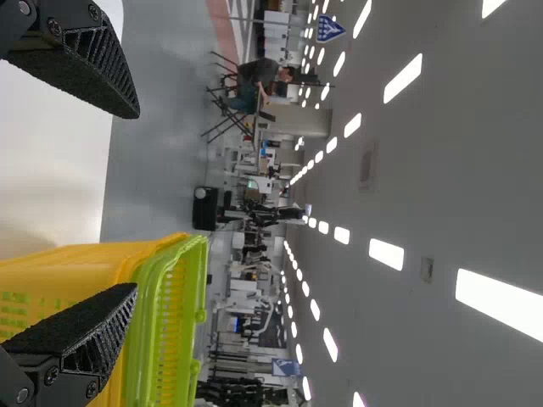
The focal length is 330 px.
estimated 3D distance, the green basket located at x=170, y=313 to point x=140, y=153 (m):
2.28
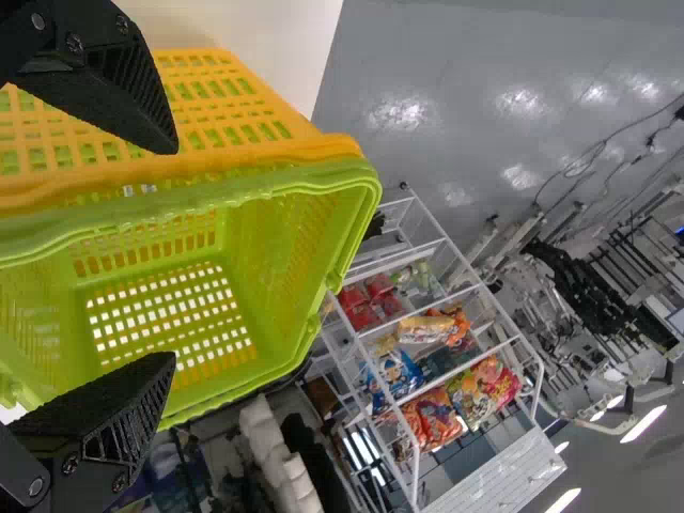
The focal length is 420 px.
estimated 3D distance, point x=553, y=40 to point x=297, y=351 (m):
1.98
